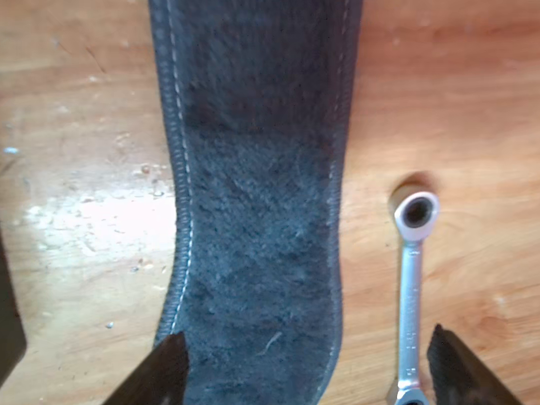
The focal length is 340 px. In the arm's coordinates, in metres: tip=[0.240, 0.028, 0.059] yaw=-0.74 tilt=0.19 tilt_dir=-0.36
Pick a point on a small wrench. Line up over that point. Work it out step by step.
Small wrench: at (411, 302)
Spot straight below the gripper: (293, 253)
Offset right in the picture ≈ 0.056 m
Offset up in the picture ≈ -0.036 m
Picture right, in the arm's axes = (cos(yaw), sin(yaw)) = (cos(-0.74), sin(-0.74)) = (0.738, -0.674)
Picture up, in the arm's axes = (-sin(yaw), cos(yaw)) = (0.674, 0.738)
Move = offset right * picture right + offset up * picture up = 0.056 * (0.738, -0.674) + (-0.036) * (0.674, 0.738) = (0.017, -0.064) m
Target = tip + move = (0.240, 0.028) + (0.017, -0.064) = (0.257, -0.036) m
Distance to move = sqrt(0.017^2 + (-0.064)^2) = 0.066 m
Lined up before moving (within 0.02 m)? 0.066 >= 0.02, so no
